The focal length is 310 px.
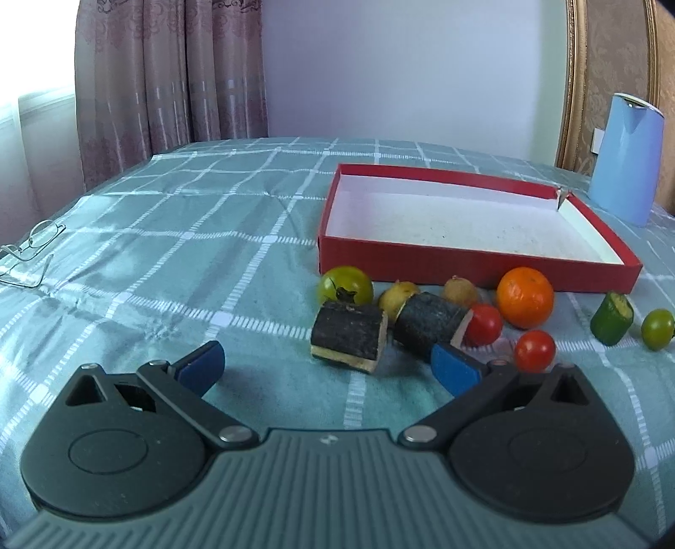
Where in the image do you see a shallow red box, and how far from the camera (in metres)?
[464,262], 0.198 metres

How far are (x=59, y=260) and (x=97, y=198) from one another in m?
0.202

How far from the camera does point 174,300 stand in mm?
201

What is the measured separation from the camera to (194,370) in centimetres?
10.5

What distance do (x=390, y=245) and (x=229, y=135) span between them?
3.888ft

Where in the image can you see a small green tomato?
[657,328]

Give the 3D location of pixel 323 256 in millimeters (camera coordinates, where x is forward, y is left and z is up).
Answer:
(214, 4, 8)

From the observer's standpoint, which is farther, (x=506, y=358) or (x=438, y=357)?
(x=506, y=358)

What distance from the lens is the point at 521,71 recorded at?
0.783 metres

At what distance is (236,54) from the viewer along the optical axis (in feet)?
3.348

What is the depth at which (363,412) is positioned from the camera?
0.440ft

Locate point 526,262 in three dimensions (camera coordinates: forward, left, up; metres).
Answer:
(0.192, -0.140, 0.003)

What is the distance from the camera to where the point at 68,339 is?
0.510ft

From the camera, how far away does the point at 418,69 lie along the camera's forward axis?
94.1 cm

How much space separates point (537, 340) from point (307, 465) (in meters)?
0.151

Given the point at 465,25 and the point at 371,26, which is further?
the point at 371,26

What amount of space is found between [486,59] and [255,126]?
0.988 metres

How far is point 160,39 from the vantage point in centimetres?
63.4
